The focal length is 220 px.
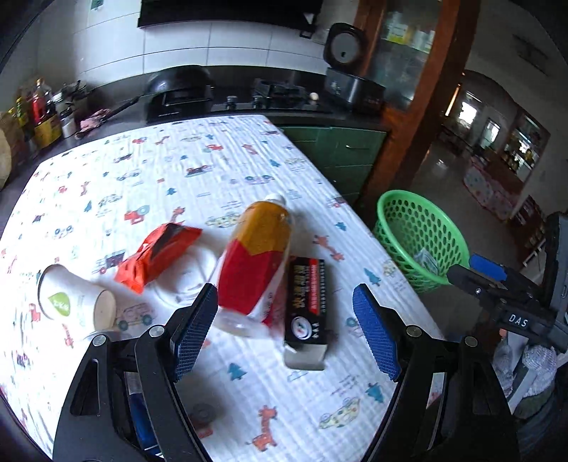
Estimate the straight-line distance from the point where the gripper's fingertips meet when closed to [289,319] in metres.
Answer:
0.09

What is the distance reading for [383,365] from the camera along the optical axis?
7.0 centimetres

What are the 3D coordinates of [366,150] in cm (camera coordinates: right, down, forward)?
(41.4, -40.7, 102.6)

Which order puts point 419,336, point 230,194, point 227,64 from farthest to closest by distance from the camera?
point 227,64 > point 230,194 > point 419,336

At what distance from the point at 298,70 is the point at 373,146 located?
630 millimetres

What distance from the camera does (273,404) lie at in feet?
0.52

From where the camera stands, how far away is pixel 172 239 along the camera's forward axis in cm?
20.7

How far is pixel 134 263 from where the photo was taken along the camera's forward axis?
0.605 ft

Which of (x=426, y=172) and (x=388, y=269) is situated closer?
(x=388, y=269)

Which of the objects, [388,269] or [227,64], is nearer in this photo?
[388,269]

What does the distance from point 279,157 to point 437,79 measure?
0.93m

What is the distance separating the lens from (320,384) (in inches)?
7.05

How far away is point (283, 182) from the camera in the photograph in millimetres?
392

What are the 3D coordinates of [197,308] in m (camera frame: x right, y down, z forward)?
(-0.040, 0.036, 0.089)

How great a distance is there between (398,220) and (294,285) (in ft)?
1.44

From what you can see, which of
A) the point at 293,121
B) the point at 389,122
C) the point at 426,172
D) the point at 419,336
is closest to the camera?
the point at 419,336

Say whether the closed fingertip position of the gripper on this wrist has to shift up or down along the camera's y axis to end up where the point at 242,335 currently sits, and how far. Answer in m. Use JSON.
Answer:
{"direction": "down", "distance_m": 0.073}

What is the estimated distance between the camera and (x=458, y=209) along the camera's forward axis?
85.27 inches

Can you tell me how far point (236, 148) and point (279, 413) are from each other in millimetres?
470

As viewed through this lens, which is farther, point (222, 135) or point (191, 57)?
point (191, 57)

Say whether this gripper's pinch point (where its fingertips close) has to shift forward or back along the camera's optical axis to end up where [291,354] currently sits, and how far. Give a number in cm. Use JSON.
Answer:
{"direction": "forward", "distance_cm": 6.1}

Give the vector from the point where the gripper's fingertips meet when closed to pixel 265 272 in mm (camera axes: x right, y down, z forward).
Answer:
(-17, 2, 56)

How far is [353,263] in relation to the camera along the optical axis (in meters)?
0.29

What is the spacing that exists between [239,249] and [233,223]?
115 mm

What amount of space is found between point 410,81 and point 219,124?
101.7 cm

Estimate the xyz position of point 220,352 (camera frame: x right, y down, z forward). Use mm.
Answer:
(-64, 121, 186)

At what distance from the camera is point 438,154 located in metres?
3.52
